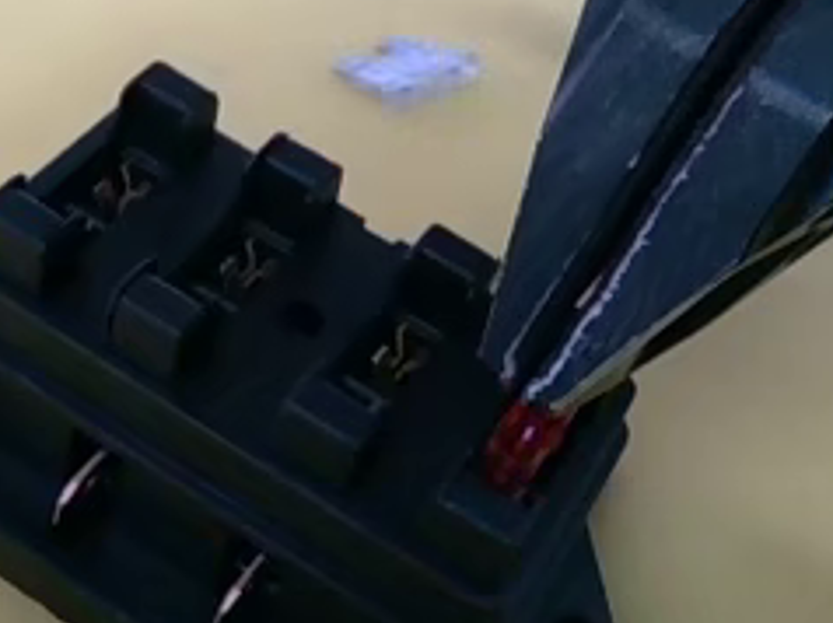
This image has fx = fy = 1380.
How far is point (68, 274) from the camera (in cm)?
14.0
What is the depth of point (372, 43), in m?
0.25
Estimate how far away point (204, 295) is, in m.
0.14
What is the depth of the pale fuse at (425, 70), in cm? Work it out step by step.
True span ≈ 2.4 cm
Endpoints: (337, 70), (477, 70)
Span in pixels = 477 - 337 = 140 px
Distance from the camera = focal length · true span / span in pixels = 1380 · 2.4 / 140 = 23.7 cm
